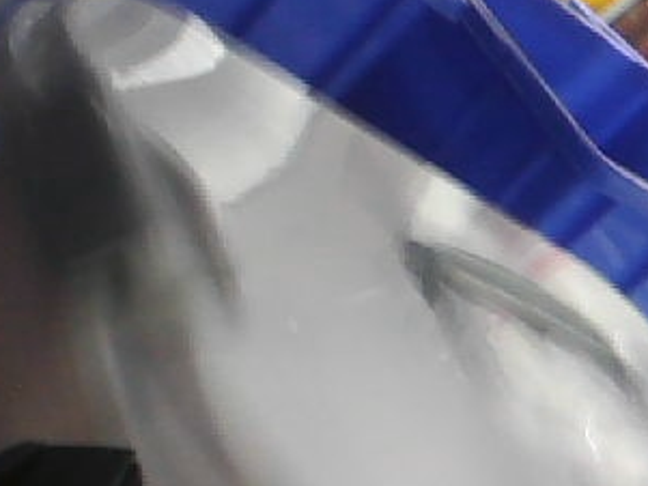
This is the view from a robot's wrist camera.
The point at x=201, y=7 lies at roughly 606 millimeters from the camera.
In this image, the depth of the point at x=283, y=396 is roughly 211 millimeters.
The point at x=427, y=459 is at a depth of 224 millimeters.
Ranking the point at x=377, y=480 and the point at x=224, y=173 by depth, the farther comes out as the point at x=224, y=173.
